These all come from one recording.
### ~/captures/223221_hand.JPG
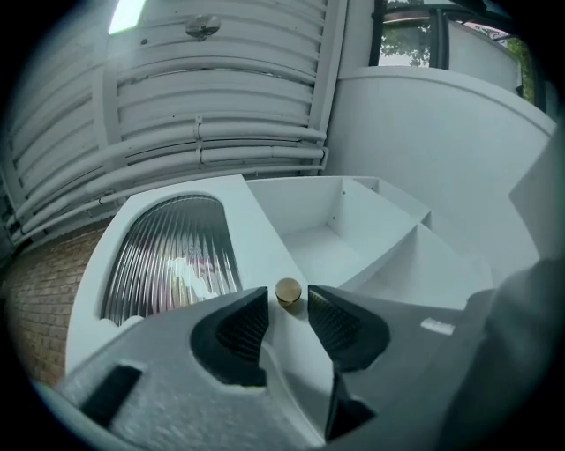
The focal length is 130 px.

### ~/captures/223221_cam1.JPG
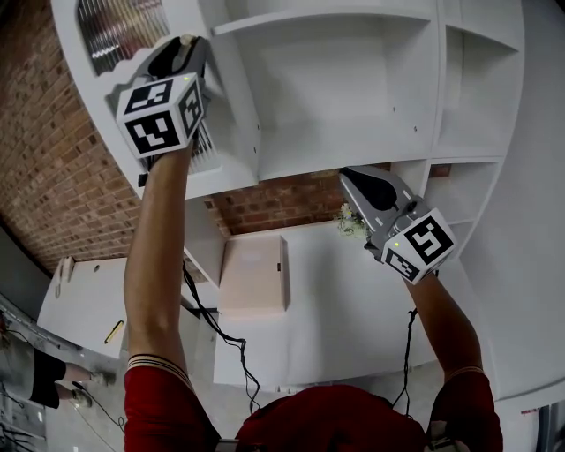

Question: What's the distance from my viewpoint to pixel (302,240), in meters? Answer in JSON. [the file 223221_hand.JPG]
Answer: {"answer_m": 0.535}

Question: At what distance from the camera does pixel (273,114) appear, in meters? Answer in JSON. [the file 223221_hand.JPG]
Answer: {"answer_m": 1.037}

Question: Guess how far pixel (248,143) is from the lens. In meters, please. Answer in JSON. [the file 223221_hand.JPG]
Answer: {"answer_m": 1.093}

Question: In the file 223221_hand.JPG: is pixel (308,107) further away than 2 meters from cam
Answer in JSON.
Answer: {"answer": false}

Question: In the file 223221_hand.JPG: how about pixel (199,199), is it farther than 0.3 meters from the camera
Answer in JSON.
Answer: {"answer": false}

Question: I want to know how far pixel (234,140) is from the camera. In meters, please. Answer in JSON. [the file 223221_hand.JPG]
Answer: {"answer_m": 1.029}

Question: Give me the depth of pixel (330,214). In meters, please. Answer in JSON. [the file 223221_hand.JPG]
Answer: {"answer_m": 0.593}

